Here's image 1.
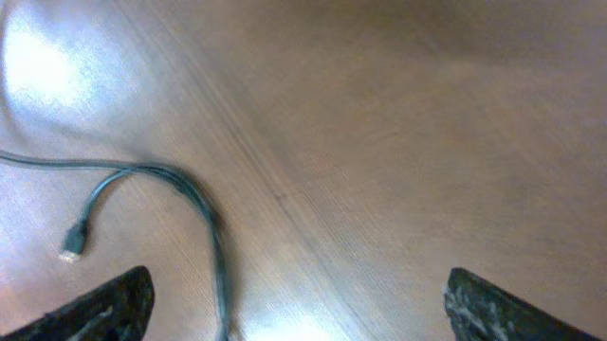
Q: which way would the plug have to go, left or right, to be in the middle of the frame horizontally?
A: right
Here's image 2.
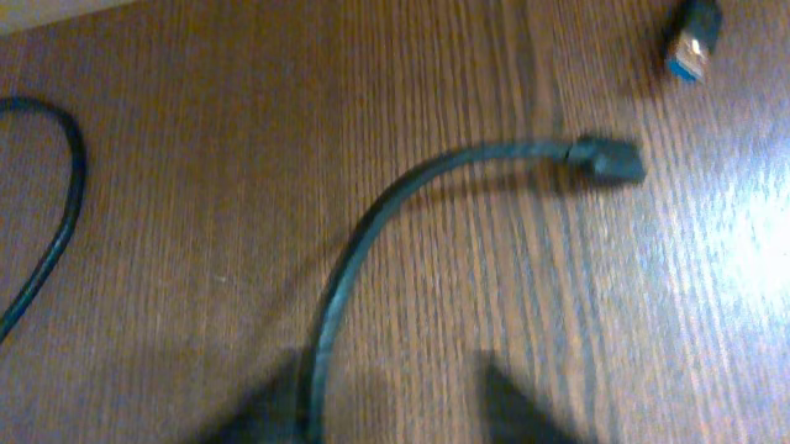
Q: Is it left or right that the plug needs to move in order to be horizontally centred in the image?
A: left
